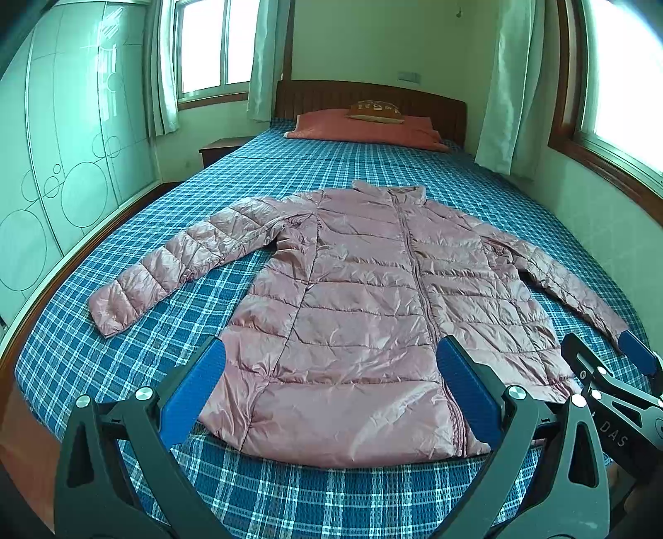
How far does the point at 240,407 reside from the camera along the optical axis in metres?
0.21

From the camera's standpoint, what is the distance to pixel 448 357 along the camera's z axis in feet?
0.30

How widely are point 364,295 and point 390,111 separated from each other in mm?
1527

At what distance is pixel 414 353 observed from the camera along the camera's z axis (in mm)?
282

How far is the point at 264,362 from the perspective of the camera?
0.867 ft

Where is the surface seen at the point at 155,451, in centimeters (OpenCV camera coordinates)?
(-4.4, 4.5, 3.9)

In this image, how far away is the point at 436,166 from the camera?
1062mm

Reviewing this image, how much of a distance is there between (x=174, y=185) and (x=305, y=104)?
1569mm

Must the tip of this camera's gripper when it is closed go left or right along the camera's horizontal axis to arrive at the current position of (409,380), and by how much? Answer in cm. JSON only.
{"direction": "right", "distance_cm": 8.4}

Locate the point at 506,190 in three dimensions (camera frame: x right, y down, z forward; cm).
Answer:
(79.9, -36.1, 93.1)

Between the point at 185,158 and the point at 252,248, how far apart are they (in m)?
2.30

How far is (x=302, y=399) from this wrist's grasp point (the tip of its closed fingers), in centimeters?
13.5

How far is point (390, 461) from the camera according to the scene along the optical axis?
176mm

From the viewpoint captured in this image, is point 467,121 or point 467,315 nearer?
point 467,315

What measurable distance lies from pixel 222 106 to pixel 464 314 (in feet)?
7.71

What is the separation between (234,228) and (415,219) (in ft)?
1.31

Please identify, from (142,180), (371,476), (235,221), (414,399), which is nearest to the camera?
(371,476)

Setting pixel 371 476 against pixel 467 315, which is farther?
pixel 467 315

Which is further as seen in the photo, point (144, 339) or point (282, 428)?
point (144, 339)

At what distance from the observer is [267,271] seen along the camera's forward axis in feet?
1.25

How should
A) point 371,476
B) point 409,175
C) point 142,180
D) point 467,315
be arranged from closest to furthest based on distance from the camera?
point 371,476, point 467,315, point 409,175, point 142,180

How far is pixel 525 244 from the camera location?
493mm

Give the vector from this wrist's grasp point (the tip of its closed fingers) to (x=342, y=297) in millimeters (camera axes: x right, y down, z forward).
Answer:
(14, 4, 228)

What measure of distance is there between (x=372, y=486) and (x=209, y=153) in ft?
6.89

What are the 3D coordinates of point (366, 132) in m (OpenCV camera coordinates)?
(0.207, -0.834, 1.389)

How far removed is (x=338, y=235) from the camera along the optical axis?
0.48 metres

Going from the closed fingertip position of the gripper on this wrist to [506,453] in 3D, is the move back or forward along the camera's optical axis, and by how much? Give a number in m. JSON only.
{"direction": "back", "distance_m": 0.091}
